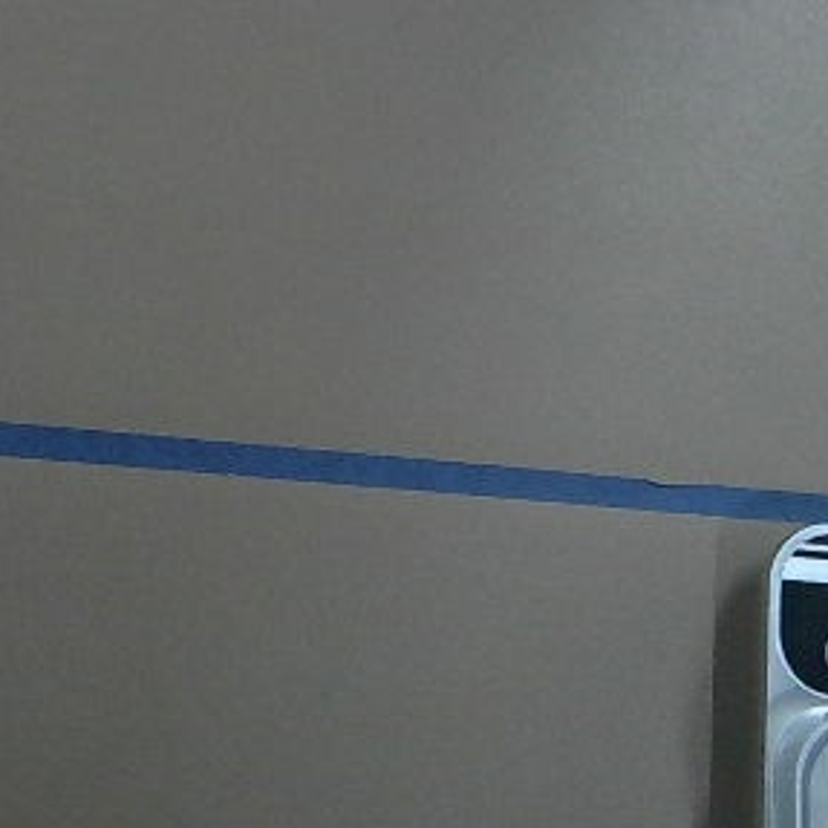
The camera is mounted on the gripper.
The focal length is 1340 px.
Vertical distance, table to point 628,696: 0 inches.
